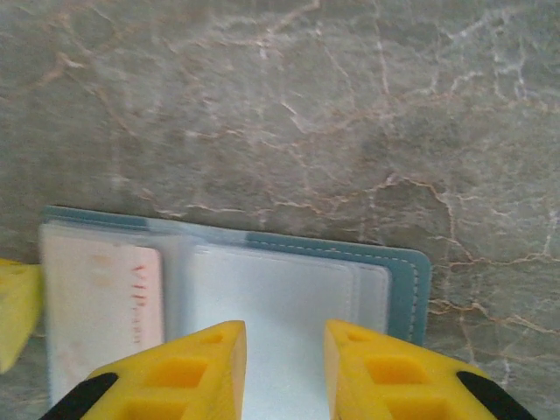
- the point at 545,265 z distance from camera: 9.2 centimetres.
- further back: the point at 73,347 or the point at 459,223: The point at 73,347.
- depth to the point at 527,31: 8.6 centimetres.
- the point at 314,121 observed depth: 10.7 centimetres.
